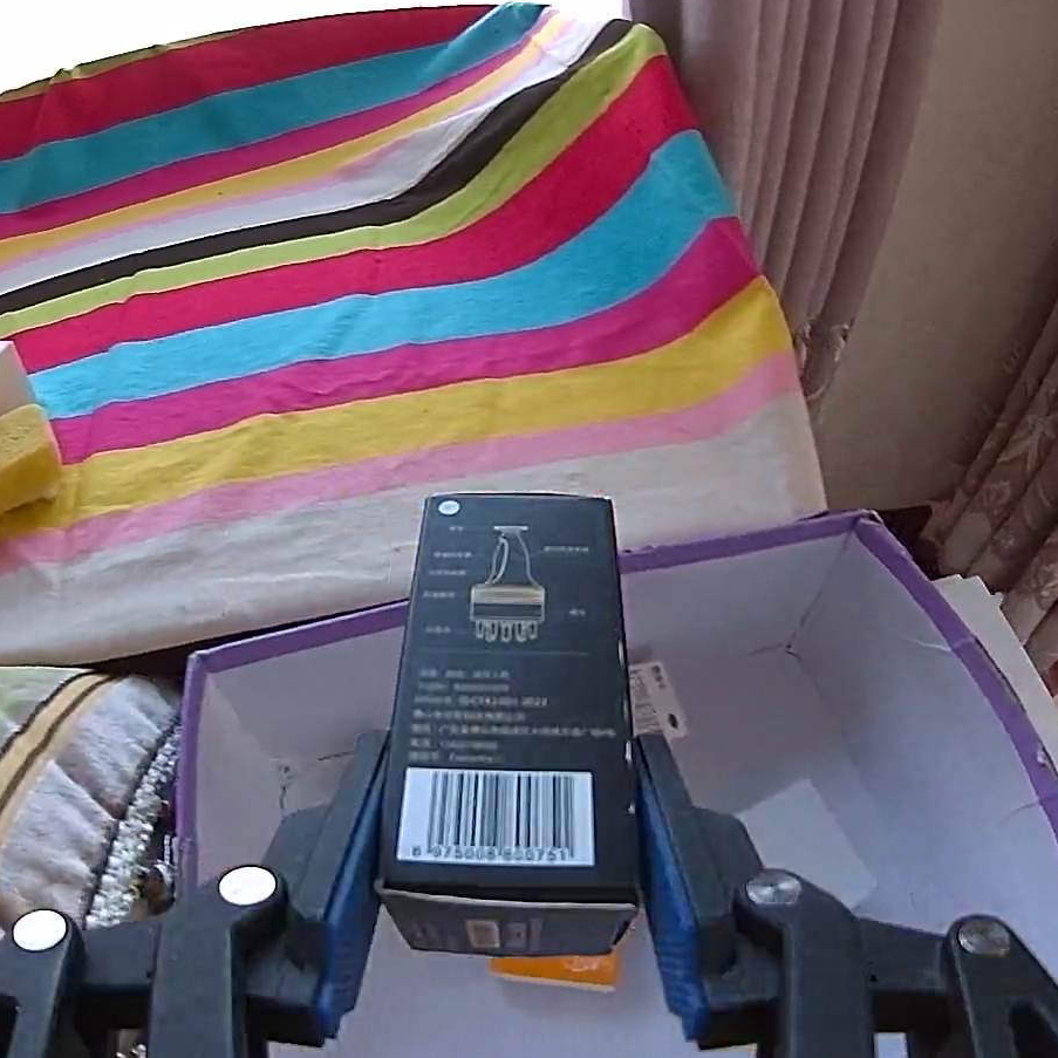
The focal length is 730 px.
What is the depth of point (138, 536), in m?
0.29
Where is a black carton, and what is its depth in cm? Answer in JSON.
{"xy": [517, 701], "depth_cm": 11.1}
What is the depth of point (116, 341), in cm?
39.2
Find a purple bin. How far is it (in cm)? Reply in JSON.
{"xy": [949, 655], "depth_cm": 26.4}
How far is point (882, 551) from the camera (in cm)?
28.7
